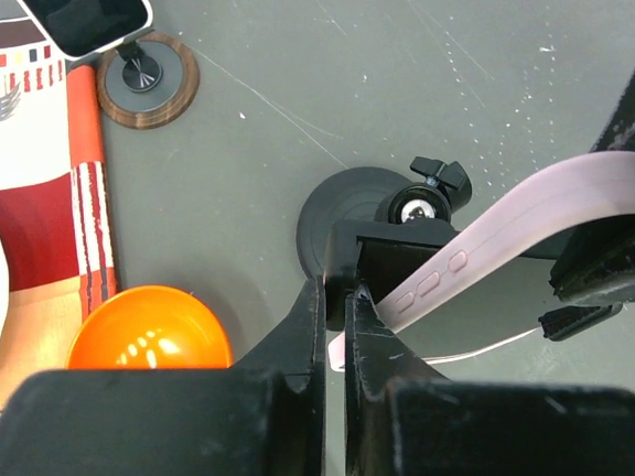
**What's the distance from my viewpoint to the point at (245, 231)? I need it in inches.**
14.1 in

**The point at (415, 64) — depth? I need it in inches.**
15.0 in

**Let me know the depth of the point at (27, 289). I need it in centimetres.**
35.7 cm

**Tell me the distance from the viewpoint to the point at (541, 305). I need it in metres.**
0.143 m

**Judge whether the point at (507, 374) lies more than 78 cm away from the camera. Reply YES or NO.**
NO

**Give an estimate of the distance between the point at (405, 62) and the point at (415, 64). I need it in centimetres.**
0.9 cm

